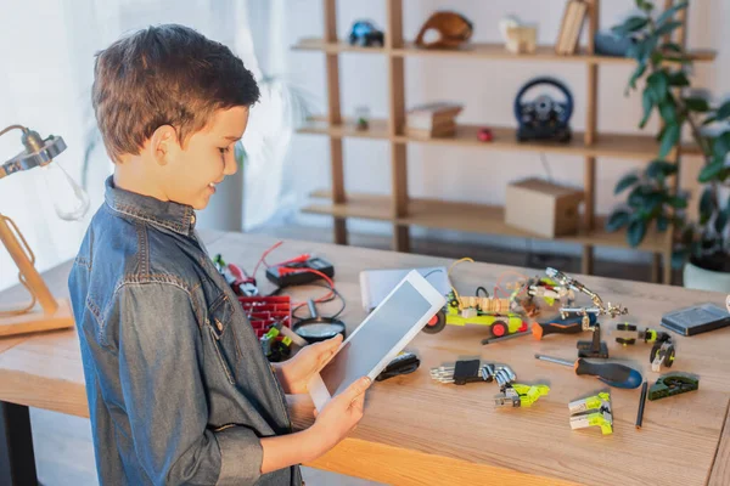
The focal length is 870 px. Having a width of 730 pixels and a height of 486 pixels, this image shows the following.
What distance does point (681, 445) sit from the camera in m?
1.34

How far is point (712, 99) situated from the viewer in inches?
150

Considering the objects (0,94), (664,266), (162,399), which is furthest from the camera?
(664,266)

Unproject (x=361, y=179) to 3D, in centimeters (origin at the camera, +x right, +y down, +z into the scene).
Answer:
(-2, -35, 470)

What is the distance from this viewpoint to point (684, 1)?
3.30 m

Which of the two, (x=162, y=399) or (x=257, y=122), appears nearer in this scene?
(x=162, y=399)

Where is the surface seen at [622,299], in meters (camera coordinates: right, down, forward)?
(0.56, 0.12, 1.87)

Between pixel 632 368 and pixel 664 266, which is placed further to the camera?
pixel 664 266

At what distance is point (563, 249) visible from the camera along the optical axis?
4.34 m

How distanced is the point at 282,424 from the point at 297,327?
0.39m

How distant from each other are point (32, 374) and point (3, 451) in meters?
0.30

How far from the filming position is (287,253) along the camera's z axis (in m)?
2.19

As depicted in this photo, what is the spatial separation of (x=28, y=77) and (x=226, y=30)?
1.30 meters

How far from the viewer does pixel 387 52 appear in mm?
3846

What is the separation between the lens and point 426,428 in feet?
4.66

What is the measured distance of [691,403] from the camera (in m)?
1.46

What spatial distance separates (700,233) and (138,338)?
3028mm

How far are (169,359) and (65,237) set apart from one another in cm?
228

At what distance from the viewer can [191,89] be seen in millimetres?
1196

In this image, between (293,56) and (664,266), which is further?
(293,56)

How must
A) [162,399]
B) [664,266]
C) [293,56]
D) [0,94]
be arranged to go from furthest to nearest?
[293,56] → [664,266] → [0,94] → [162,399]

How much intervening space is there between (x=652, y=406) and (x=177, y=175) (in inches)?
34.2

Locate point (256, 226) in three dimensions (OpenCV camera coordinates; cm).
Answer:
(-60, -9, 474)
